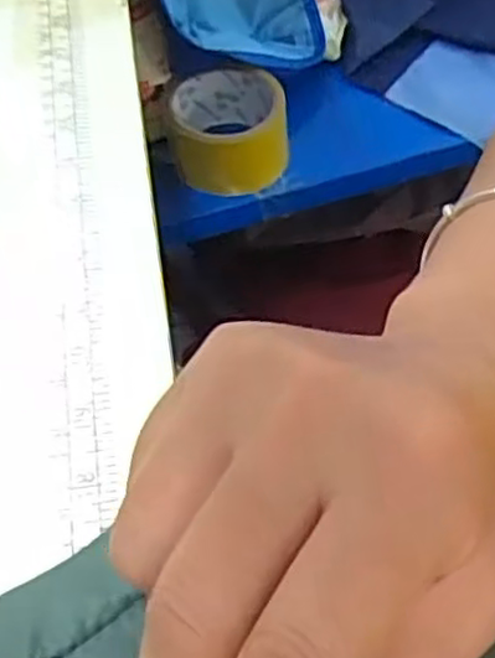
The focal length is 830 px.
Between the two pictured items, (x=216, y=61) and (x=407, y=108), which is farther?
(x=407, y=108)

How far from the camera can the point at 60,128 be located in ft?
1.254

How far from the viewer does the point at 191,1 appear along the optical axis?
0.640 metres

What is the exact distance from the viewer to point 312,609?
0.440ft

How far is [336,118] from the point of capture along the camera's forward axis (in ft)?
2.338

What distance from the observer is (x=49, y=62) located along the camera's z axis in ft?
1.338

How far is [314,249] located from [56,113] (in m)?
0.755

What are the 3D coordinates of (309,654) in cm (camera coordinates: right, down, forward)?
(1.0, 5.2, 13.2)

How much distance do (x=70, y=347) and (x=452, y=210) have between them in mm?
146

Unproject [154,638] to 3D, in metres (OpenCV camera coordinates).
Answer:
(-0.016, 0.055, 0.148)

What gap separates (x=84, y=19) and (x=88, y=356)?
203mm

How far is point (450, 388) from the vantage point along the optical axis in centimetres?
15.4

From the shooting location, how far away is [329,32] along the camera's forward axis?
726 millimetres

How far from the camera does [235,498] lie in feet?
0.499

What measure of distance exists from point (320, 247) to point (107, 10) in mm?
716

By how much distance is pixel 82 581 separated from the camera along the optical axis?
0.719 feet

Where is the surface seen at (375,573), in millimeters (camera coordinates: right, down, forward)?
(21, 40, 135)

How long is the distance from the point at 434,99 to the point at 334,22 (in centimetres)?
11.1

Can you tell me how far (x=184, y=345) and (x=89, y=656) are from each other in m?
0.944
